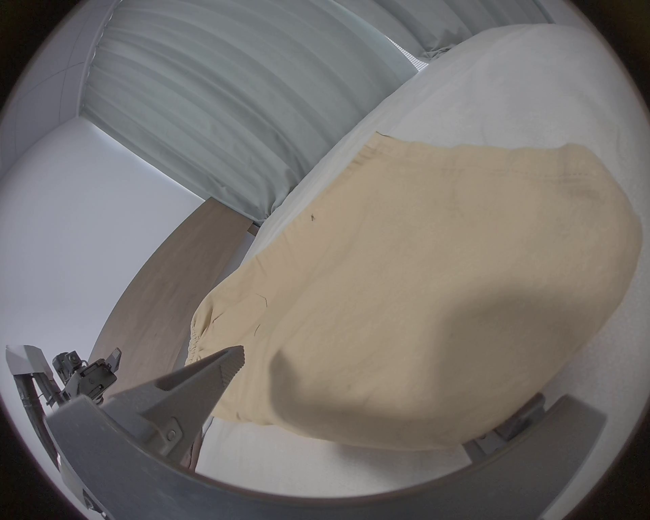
Along the camera's viewing axis, point (419, 225) is 9.7 centimeters out.
Seen from the camera, point (334, 129) lies at a depth of 83.1 centimeters.
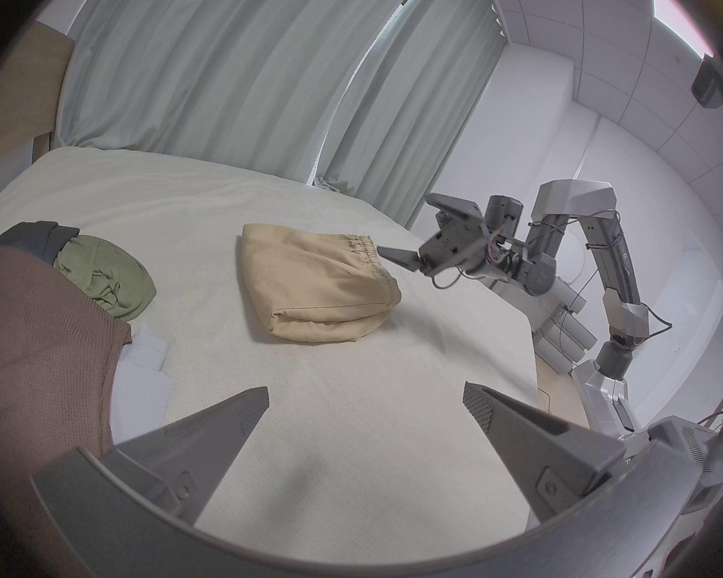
Along the camera's viewing axis, point (501, 115) is 149.1 centimeters out.
Seen from the camera, point (323, 424) lies at a depth of 17.1 centimeters.
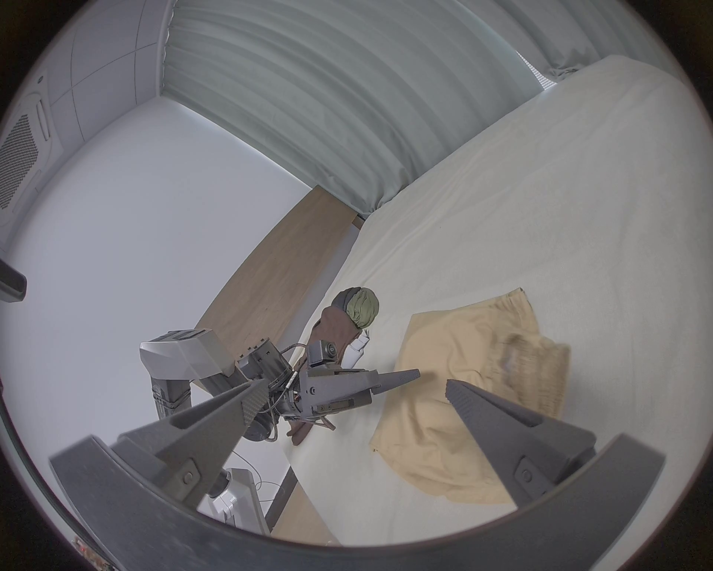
Along the camera's viewing axis, point (271, 144) is 115.9 centimeters out.
Seen from the camera, point (383, 167) lies at a depth of 110.7 centimeters.
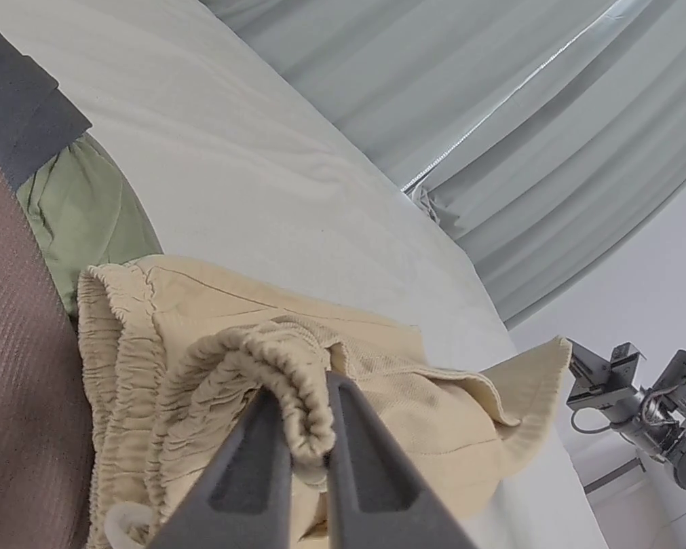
Along the camera's viewing axis, point (426, 234) is 117.5 centimeters out.
Seen from the camera, point (96, 206) lies at a depth of 16.5 centimeters.
